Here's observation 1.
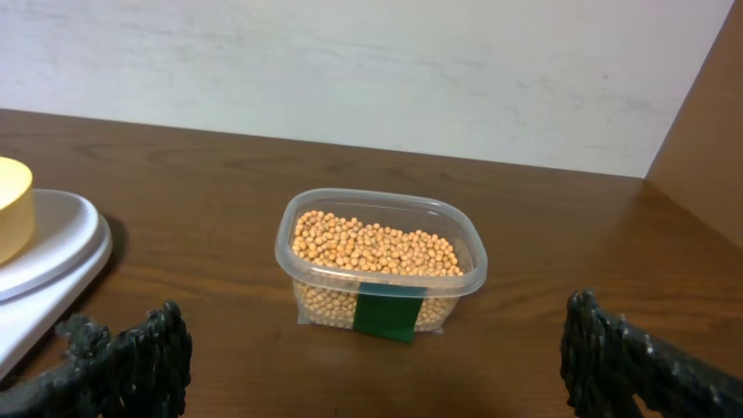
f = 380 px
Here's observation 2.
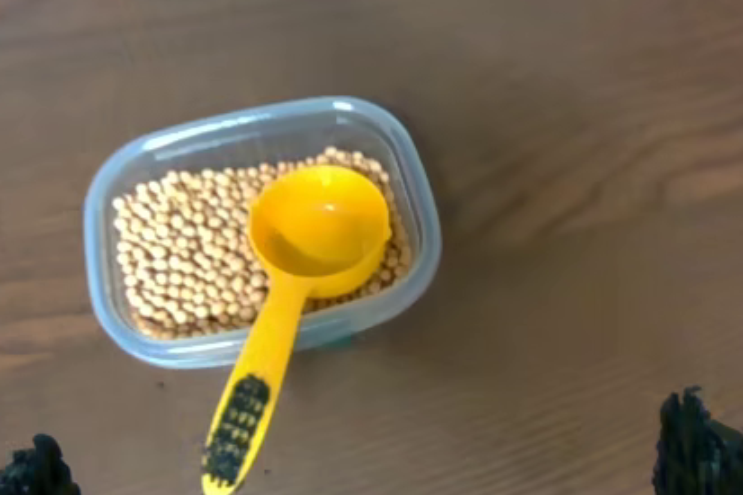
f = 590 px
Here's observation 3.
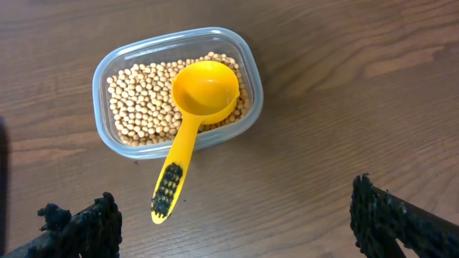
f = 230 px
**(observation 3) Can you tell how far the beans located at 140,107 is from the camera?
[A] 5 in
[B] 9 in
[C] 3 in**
[B] 9 in

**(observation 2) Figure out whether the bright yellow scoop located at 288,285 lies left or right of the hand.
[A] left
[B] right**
[A] left

